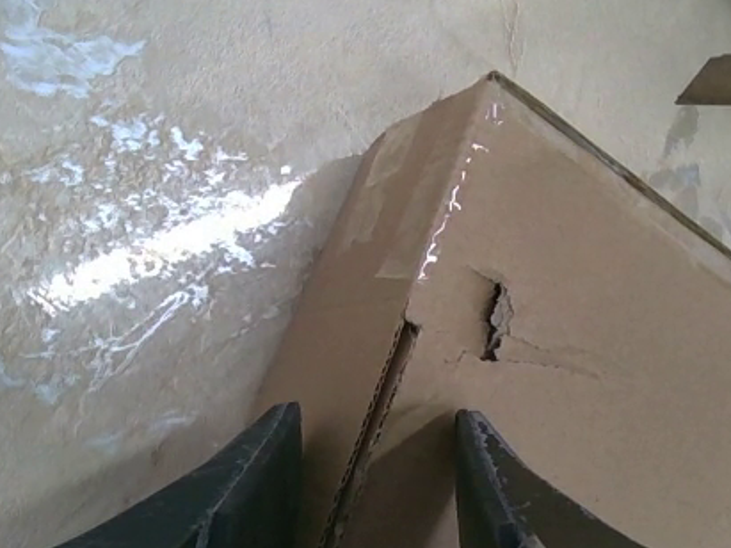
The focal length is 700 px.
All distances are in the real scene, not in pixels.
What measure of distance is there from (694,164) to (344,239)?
7.12 inches

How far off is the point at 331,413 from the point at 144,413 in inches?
2.28

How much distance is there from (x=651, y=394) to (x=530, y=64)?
0.133 meters

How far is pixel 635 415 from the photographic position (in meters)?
0.167

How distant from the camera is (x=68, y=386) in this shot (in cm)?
17.1

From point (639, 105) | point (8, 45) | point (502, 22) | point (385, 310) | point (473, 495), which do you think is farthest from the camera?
point (639, 105)

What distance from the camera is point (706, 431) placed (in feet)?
0.584

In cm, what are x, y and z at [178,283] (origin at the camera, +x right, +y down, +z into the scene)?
(-4.9, 0.3, 18.5)

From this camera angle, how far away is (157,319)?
0.182m

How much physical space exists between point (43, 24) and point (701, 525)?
212 millimetres

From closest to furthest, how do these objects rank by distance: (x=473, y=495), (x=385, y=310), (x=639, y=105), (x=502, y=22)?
(x=473, y=495), (x=385, y=310), (x=502, y=22), (x=639, y=105)

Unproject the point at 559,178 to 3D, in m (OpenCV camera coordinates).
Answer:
(0.046, -0.023, 0.164)

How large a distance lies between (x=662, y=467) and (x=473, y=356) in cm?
6.5

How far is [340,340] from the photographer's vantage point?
159 mm

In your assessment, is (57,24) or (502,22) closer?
(57,24)

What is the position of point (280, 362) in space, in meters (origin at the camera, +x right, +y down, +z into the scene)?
(-0.023, 0.024, 0.187)

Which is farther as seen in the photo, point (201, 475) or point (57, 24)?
point (57, 24)

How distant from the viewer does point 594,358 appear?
0.163 m

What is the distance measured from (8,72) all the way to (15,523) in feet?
0.350

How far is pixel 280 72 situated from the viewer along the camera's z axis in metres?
0.205

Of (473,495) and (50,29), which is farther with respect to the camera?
(50,29)

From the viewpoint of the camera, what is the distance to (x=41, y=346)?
0.169 metres

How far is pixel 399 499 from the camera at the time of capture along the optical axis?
0.137 m
